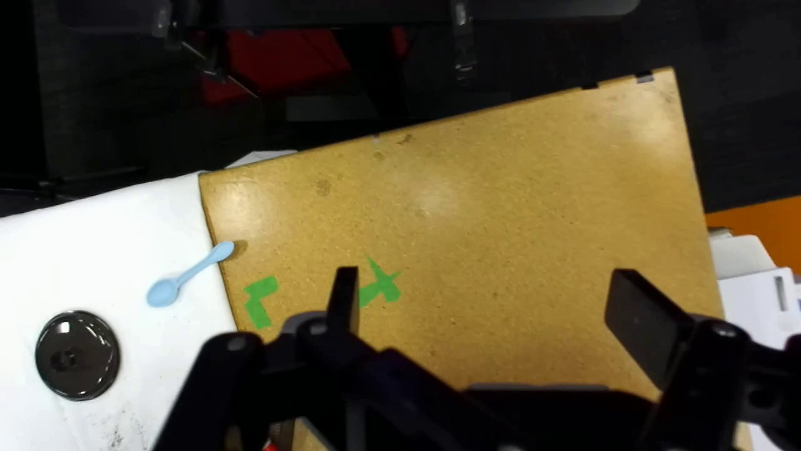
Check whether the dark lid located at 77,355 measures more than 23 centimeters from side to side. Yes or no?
no
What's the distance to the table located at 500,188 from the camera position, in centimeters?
roughly 55.3 centimeters
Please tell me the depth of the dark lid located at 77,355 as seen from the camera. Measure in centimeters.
roughly 60.3 centimeters
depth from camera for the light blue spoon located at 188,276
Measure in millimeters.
roughly 591 millimeters
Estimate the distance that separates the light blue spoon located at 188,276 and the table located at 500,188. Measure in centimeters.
roughly 41.1 centimeters
